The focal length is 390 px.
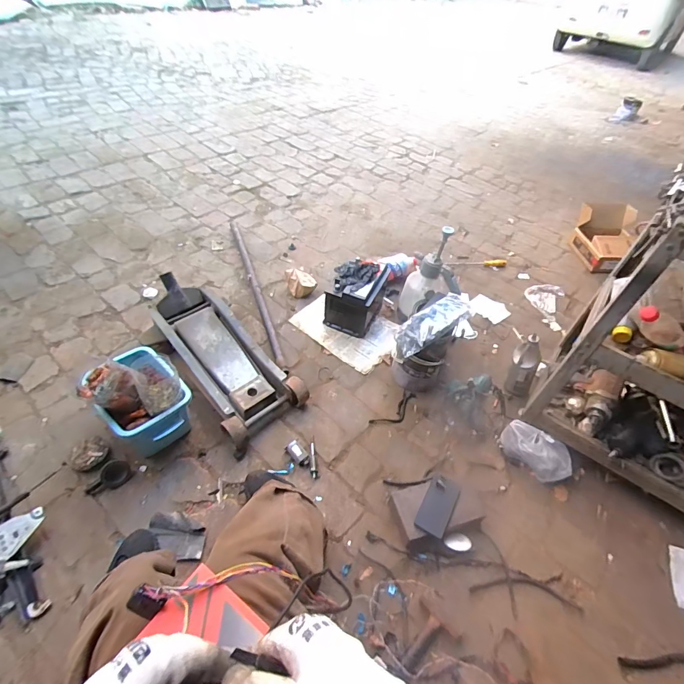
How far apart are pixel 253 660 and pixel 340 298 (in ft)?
3.685

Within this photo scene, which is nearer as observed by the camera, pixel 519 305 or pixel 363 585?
pixel 363 585

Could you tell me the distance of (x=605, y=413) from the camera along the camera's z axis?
1.019 meters

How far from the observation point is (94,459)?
0.973m

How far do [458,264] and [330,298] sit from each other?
728mm

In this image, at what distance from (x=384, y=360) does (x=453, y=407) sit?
0.280 metres

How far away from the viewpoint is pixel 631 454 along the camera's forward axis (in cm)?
103.8

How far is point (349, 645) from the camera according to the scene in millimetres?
319

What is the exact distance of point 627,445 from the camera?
3.412 feet

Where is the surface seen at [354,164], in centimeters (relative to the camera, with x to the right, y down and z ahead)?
(7.4, -108.2, 236.1)

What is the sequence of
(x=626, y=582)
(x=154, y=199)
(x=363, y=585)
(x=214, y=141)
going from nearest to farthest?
1. (x=363, y=585)
2. (x=626, y=582)
3. (x=154, y=199)
4. (x=214, y=141)

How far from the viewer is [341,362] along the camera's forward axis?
1.340 metres

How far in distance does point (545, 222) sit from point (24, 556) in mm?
2362

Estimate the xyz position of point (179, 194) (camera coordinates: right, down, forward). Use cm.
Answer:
(-85.7, -77.8, 204.9)

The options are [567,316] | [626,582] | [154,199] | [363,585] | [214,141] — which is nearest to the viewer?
[363,585]

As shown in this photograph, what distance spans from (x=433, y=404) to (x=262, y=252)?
98.5 cm

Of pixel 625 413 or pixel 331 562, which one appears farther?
pixel 625 413

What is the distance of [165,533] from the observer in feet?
2.943

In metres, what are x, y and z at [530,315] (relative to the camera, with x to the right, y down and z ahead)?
(0.764, -0.107, 1.569)

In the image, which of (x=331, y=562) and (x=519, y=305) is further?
(x=519, y=305)

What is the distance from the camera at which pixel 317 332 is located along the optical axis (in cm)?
143.1

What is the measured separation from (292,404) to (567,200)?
1993 millimetres

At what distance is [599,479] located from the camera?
3.632 feet
